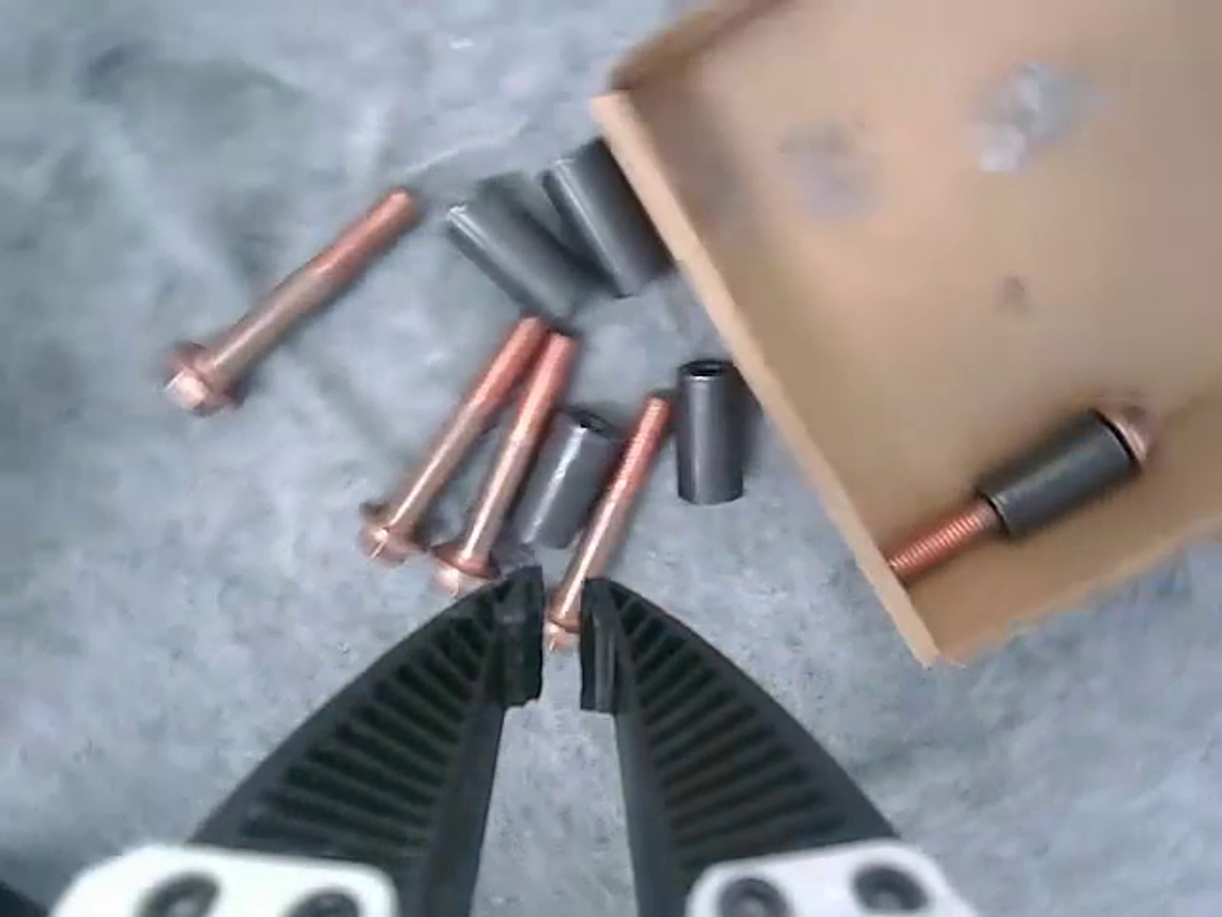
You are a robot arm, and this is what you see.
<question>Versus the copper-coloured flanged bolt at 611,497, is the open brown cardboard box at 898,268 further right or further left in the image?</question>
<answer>right</answer>
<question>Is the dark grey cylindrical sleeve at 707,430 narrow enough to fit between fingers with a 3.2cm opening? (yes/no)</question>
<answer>yes</answer>
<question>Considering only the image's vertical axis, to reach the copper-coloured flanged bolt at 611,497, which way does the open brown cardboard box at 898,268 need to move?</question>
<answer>down</answer>
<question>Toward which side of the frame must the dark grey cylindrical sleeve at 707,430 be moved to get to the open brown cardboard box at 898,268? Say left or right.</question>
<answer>right</answer>
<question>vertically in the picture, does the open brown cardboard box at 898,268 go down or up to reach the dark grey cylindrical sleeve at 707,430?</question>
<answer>down</answer>
